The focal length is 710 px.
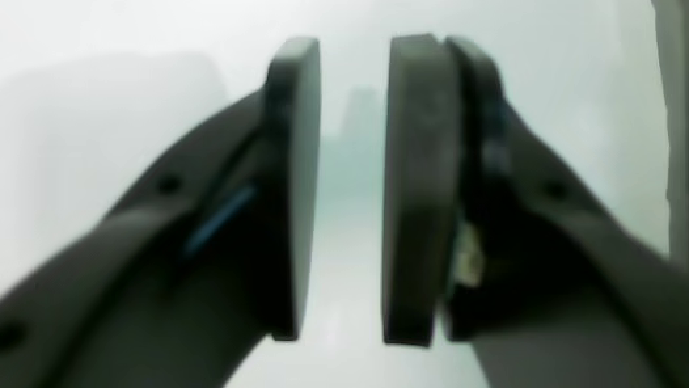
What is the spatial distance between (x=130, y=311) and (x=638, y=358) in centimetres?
4.6

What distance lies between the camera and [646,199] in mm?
219

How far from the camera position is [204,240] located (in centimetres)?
8.1

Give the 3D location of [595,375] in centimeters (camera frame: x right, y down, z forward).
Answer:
(2.5, 1.7, 7.1)

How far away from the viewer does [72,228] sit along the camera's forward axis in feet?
0.522

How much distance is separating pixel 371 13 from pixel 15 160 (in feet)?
0.278

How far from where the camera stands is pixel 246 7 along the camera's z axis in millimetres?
158

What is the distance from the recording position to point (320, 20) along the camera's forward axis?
0.543 ft

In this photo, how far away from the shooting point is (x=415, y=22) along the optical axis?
0.174 m

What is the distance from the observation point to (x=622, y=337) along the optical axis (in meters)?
0.065

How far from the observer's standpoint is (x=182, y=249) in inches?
3.09

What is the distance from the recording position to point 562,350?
0.077 metres

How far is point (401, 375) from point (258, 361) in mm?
42

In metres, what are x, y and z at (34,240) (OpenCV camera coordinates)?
(-0.065, 0.009, 0.157)

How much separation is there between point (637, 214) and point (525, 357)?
14.9cm

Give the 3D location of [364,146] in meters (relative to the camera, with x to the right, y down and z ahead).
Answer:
(0.005, -0.012, 0.179)
